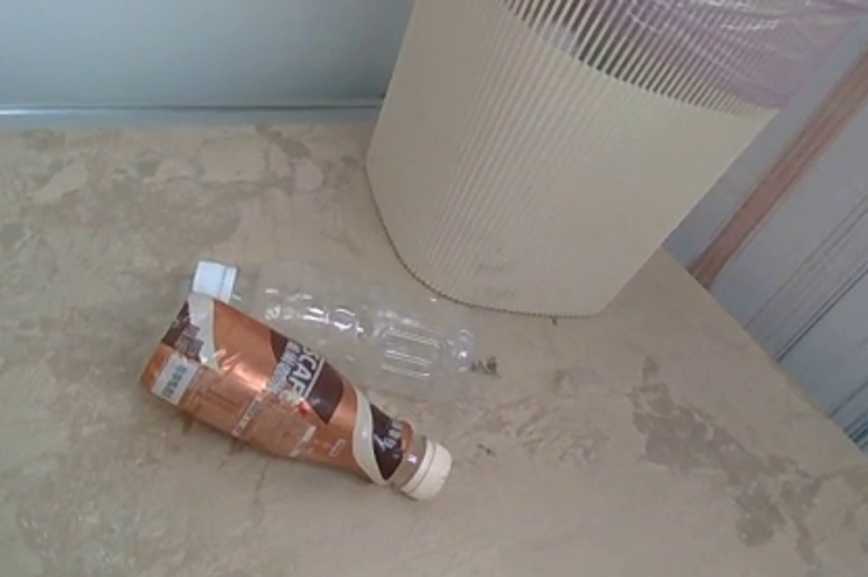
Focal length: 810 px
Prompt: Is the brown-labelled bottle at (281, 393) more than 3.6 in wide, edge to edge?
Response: no

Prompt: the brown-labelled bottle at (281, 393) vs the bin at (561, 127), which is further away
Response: The bin, I'd say.

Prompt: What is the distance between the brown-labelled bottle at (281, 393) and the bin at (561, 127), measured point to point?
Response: Somewhere around 23.4 cm.

